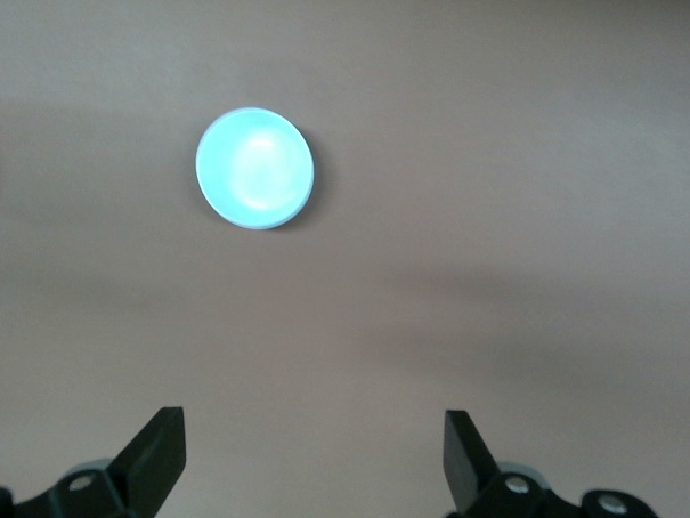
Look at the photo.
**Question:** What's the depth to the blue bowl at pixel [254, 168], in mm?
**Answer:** 492 millimeters

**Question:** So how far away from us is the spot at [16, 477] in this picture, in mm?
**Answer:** 576 millimeters

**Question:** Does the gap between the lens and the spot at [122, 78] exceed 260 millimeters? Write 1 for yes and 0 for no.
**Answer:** 1

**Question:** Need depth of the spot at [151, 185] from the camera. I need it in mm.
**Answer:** 500 millimeters

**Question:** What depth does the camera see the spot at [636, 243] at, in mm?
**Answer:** 490 millimeters

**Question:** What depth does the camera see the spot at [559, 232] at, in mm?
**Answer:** 491 millimeters

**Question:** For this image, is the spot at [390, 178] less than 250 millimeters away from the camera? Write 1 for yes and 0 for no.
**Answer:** 0

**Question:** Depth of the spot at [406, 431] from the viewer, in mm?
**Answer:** 540 millimeters

